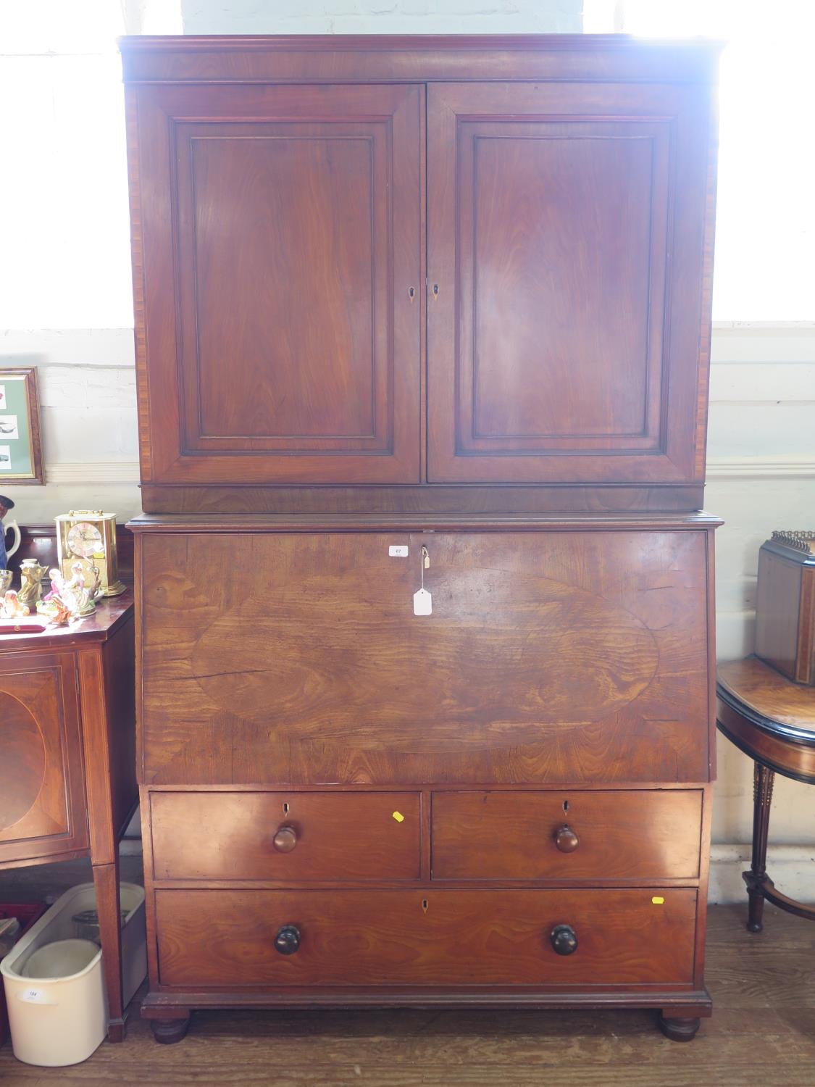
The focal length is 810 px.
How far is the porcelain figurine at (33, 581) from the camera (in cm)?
209.8
